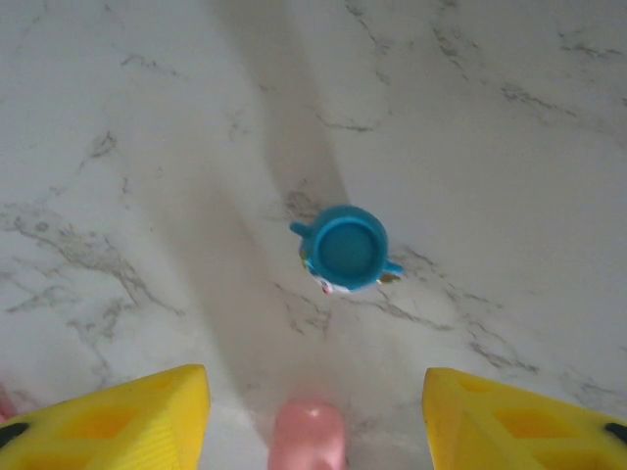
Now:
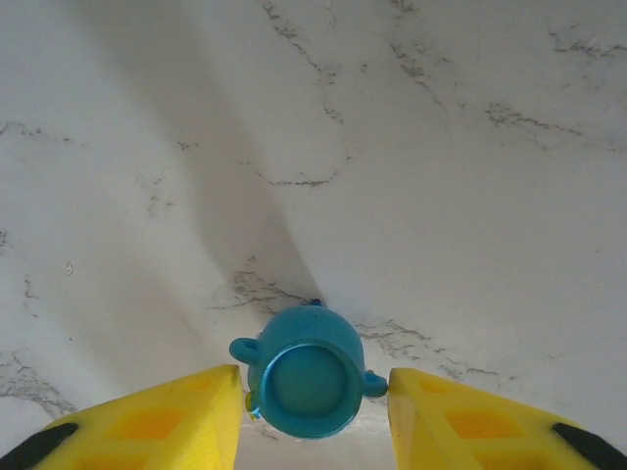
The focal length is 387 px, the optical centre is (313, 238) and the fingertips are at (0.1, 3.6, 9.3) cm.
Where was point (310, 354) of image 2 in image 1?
[351, 230]
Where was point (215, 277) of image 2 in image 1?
[272, 193]
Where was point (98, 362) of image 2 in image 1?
[170, 250]
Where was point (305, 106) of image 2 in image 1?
[361, 68]
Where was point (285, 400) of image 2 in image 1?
[330, 261]
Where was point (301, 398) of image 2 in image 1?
[342, 260]
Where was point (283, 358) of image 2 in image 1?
[331, 232]
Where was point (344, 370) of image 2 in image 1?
[374, 244]
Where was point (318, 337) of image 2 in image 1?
[358, 216]
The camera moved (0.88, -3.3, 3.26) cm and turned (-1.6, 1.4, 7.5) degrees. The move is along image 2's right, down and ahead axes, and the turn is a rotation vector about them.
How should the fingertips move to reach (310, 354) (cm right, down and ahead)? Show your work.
Match in image 1: (351, 230)
Lens distortion: small
Without the rotation = (351, 230) rotated by (1.6, -1.4, -7.5) degrees = (339, 215)
Disparity in y = 215 - 354 = -139 px
Pixels from centre = 215 - 238 = -23 px
Depth = (focal length · move down - pixels from centre · move ahead) / disparity = (387 · (-3.3) - (-23) · 3.26) / (-139) = (-1277.1 - (-74.98)) / (-139) = -1202.12 / (-139) = 8.6 cm
Right of the camera = (x - centre x) · depth / focal length = (310 - 313) · 8.6 / 387 = -0.1 cm
Down from the camera = (y - centre y) · depth / focal length = (354 - 238) · 8.6 / 387 = 2.6 cm
From the fingertips = (right, down, depth) - fingertips = (-0.1, 2.6, 8.6) - (0.1, 3.6, 9.3) = (-0.2, -1.0, -0.7) cm
Is that point where the fingertips would close? maybe
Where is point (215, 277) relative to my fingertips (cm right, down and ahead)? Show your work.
Match in image 1: (272, 193)
Lens distortion: small
Without the rotation = (272, 193) rotated by (1.6, -1.4, -7.5) degrees = (256, 188)
Disparity in y = 188 - 277 = -89 px
Pixels from centre = 188 - 238 = -50 px
Depth = (focal length · move down - pixels from centre · move ahead) / disparity = (387 · (-3.3) - (-50) · 3.26) / (-89) = (-1277.1 - (-163)) / (-89) = -1114.1 / (-89) = 12.5 cm
Right of the camera = (x - centre x) · depth / focal length = (215 - 313) · 12.5 / 387 = -3.2 cm
Down from the camera = (y - centre y) · depth / focal length = (277 - 238) · 12.5 / 387 = 1.3 cm
From the fingertips = (right, down, depth) - fingertips = (-3.2, 1.3, 12.5) - (0.1, 3.6, 9.3) = (-3.3, -2.3, 3.2) cm
Is that point where the fingertips would close? no
